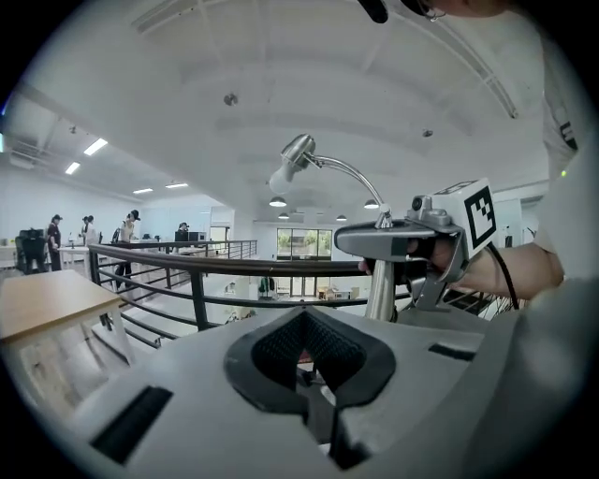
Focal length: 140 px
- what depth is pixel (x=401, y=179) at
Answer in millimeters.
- 4359 millimeters
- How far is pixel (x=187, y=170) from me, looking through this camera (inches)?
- 84.5 inches
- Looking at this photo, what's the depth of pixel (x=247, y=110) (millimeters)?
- 2229 millimeters
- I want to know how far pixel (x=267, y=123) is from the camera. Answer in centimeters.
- 263.2 centimeters
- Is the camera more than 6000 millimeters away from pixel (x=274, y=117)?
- no
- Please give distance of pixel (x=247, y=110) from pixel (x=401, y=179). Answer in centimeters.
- 529.5 centimeters
